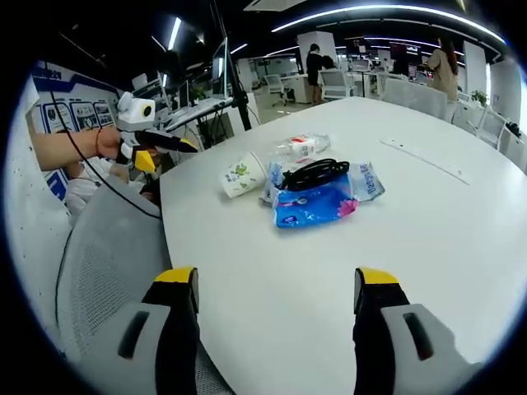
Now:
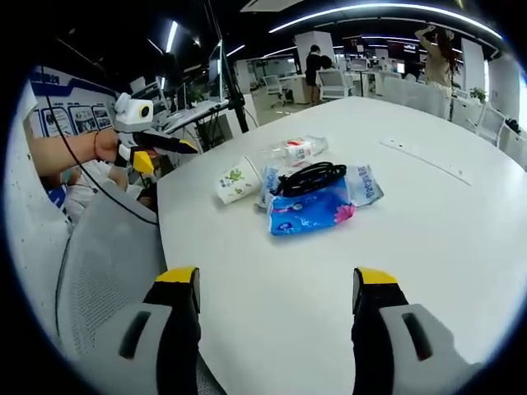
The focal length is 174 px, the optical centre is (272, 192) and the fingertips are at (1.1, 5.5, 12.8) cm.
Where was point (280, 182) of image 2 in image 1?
[284, 177]
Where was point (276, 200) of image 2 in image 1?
[281, 194]
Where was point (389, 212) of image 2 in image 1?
[390, 209]
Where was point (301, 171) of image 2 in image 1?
[306, 167]
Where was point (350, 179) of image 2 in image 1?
[353, 176]
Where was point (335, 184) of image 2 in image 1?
[338, 179]
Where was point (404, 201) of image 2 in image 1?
[405, 198]
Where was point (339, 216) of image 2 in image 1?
[342, 211]
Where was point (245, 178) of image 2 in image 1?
[250, 173]
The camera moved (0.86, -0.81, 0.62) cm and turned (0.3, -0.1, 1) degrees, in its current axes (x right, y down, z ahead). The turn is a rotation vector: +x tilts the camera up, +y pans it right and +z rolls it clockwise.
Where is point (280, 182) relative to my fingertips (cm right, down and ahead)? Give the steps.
In image 1: (284, 177)
Lens distortion: small
Without the rotation = (284, 177) rotated by (-0.3, 0.1, -1) degrees = (284, 178)
Disparity in x = 284 − 280 = 4 px, too small to triangulate
Depth ≈ 33.1 cm
Right of the camera = (x − centre x) × depth ÷ focal length = (280 − 272) × 33.1 ÷ 174 = 1.5 cm
Down from the camera = (y − centre y) × depth ÷ focal length = (182 − 192) × 33.1 ÷ 174 = -1.9 cm
Offset = (right, down, depth) − fingertips = (1.5, -1.9, 33.1) − (1.1, 5.5, 12.8) = (0.4, -7.4, 20.3) cm
Would the fingertips close on that exact spot? no
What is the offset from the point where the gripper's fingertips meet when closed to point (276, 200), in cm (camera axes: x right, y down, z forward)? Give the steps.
In image 1: (281, 194)
Lens distortion: small
Without the rotation = (281, 194) rotated by (-0.3, 0.1, -1) degrees = (281, 195)
Disparity in x = 281 − 276 = 5 px, too small to triangulate
Depth ≈ 25.7 cm
Right of the camera = (x − centre x) × depth ÷ focal length = (276 − 272) × 25.7 ÷ 174 = 0.6 cm
Down from the camera = (y − centre y) × depth ÷ focal length = (200 − 192) × 25.7 ÷ 174 = 1.2 cm
Offset = (right, down, depth) − fingertips = (0.6, 1.2, 25.7) − (1.1, 5.5, 12.8) = (-0.5, -4.3, 12.9) cm
Would the fingertips close on that exact spot? no
